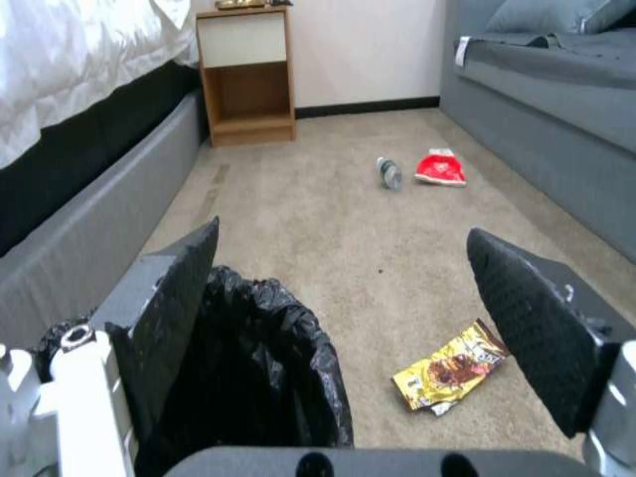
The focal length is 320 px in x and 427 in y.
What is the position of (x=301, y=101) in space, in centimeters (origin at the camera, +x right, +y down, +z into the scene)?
(-9.1, -58.9, 182.0)

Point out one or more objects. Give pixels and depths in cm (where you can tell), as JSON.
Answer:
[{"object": "small clear bottle", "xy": [390, 173]}, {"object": "yellow-brown snack wrapper", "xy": [449, 371], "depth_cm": 55.0}, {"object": "red packet", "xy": [440, 167], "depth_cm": 110.8}]

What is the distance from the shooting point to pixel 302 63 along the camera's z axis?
5.740ft

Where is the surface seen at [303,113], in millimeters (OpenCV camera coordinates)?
(-85, -542, 1842)

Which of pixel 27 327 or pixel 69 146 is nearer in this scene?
pixel 27 327

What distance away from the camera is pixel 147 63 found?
1008 millimetres

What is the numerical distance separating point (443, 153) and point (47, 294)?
111.3cm

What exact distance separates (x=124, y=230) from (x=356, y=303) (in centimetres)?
60.1

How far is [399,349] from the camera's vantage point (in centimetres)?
60.4

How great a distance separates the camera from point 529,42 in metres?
1.06

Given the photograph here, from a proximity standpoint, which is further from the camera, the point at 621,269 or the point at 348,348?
the point at 621,269

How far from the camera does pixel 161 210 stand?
1.03 m

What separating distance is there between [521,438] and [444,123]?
1.38 metres

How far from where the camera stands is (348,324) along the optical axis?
660 millimetres

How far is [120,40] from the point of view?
2.744ft

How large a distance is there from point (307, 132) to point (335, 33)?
43.6 cm

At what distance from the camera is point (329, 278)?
30.43 inches

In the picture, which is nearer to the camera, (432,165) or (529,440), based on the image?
(529,440)
